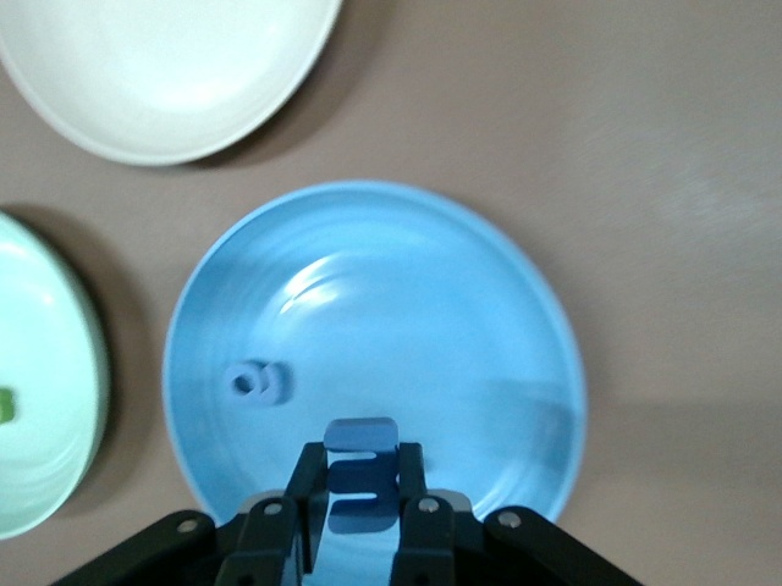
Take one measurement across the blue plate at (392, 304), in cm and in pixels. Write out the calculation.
Physical size ≈ 20.0 cm
Opposite edges: (166, 352), (576, 349)
Size in the image = sqrt((576 - 166)^2 + (352 - 349)^2) = 410 px
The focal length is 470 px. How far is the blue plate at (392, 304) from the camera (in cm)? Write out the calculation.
Distance = focal length * physical size / size in the image = 470 * 20.0 / 410 = 22.9 cm
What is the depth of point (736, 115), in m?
0.196
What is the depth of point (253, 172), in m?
0.250
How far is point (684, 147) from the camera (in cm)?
20.2
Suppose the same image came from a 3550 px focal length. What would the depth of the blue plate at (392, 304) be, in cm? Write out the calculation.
Distance = focal length * physical size / size in the image = 3550 * 20.0 / 410 = 173.2 cm
